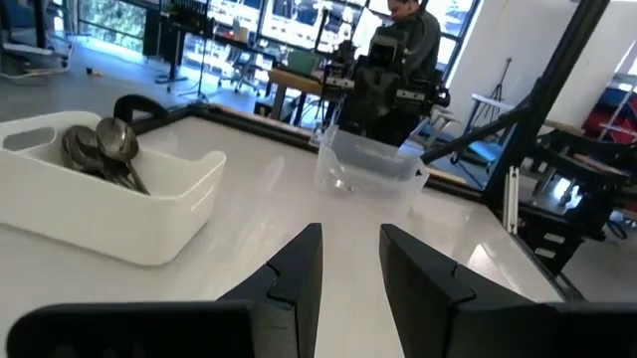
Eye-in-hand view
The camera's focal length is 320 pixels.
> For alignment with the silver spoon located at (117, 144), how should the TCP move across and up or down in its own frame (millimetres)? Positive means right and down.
(-254, 33)
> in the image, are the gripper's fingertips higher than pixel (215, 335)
yes
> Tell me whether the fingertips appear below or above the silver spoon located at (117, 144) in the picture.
below
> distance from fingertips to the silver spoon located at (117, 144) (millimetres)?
376
